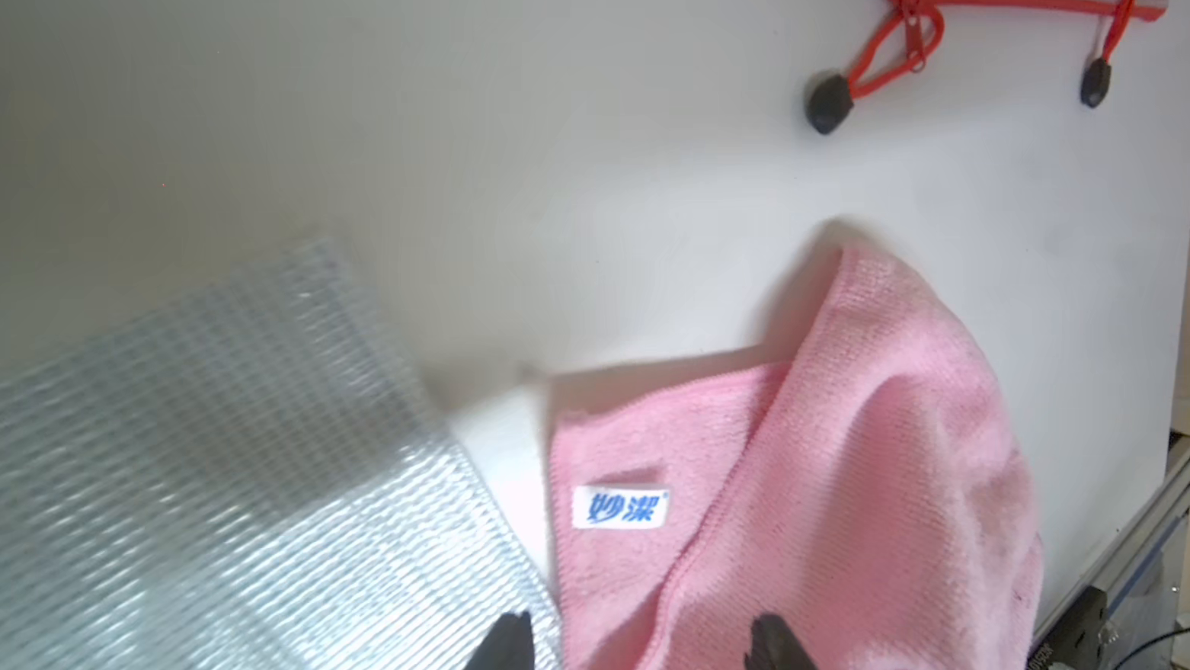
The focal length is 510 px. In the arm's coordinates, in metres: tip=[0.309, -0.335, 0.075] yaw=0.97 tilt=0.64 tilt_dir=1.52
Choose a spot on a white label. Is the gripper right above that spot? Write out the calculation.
White label: pixel (620, 508)
Going straight down, the gripper lands at: (532, 514)
Offset right in the image ≈ 0.026 m
Offset up in the image ≈ -0.002 m
Image right, in the arm's axes = (cos(yaw), sin(yaw)) = (cos(0.97), sin(0.97)) = (0.565, 0.825)
Image up, in the arm's axes = (-sin(yaw), cos(yaw)) = (-0.825, 0.565)
Move = offset right × image right + offset up × image up = 0.026 × (0.565, 0.825) + (-0.002) × (-0.825, 0.565) = (0.016, 0.020) m
Goal = tip + move = (0.309, -0.335) + (0.016, 0.020) = (0.325, -0.315) m
Length of the move = √(0.016² + 0.020²) = 0.026 m
Lined up (within 0.02 m)? 0.026 ≥ 0.02, so no
